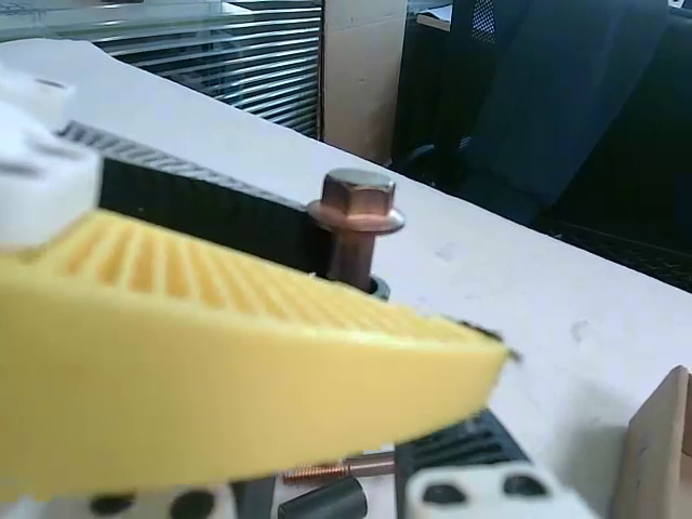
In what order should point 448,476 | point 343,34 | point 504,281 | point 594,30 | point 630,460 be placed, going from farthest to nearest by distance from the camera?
point 343,34 > point 594,30 > point 504,281 > point 630,460 > point 448,476

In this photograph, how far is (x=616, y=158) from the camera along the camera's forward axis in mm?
628

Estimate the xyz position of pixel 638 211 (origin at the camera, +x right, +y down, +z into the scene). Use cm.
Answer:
(37.6, -6.6, 65.6)

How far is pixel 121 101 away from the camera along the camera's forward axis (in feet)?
1.795

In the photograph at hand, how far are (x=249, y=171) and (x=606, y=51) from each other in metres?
0.395

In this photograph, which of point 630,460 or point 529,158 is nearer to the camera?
point 630,460

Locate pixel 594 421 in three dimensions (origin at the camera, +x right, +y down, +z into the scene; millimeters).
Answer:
(128, 87, 266)

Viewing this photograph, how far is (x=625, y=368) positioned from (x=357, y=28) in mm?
1375

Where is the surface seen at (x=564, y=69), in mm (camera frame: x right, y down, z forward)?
(228, -210, 538)

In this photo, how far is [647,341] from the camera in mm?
325

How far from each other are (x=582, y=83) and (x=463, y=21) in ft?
0.689

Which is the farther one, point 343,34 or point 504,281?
point 343,34

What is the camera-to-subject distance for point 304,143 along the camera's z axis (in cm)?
53.4

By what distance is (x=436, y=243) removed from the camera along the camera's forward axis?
0.386 m

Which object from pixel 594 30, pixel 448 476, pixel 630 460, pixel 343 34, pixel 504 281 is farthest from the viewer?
pixel 343 34

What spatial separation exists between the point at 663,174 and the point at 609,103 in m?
0.140

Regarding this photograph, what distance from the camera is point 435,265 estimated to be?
14.20 inches

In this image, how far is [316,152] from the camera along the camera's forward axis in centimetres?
51.8

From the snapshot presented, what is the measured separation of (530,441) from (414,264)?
147 millimetres

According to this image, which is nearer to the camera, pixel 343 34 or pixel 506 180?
pixel 506 180

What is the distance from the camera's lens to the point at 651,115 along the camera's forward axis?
1.931 feet

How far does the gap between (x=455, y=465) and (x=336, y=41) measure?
1.489m

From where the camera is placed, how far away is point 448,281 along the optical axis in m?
0.345
